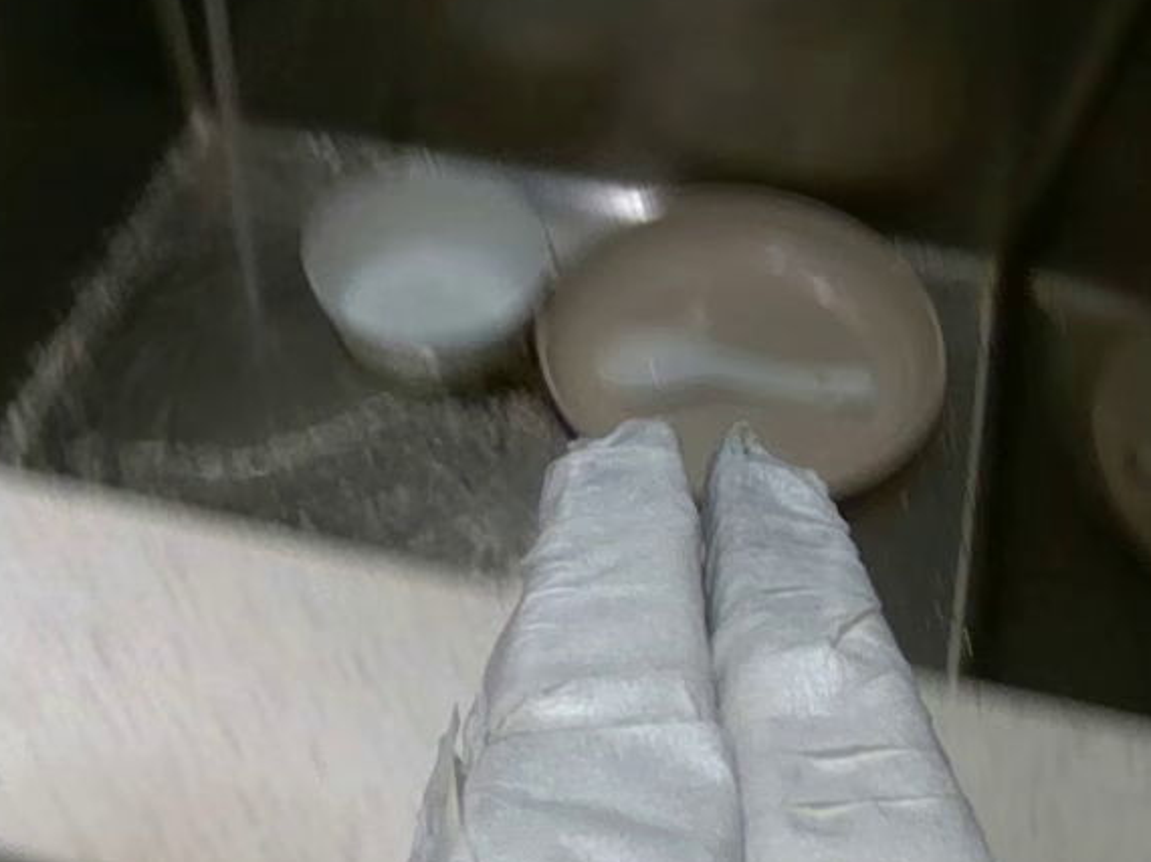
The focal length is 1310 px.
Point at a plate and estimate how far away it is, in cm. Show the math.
Location: (748, 348)
Opposite edges: (535, 331), (947, 349)
Apparent size = √((947 - 535)² + (349 - 331)²) = 412 px
Physical size ≈ 18.8 cm
Depth = focal length · physical size / apparent size = 1310 · 18.8 / 412 = 59.8 cm
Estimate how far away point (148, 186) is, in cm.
67.6
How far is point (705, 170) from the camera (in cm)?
67.1
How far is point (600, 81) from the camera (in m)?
0.65
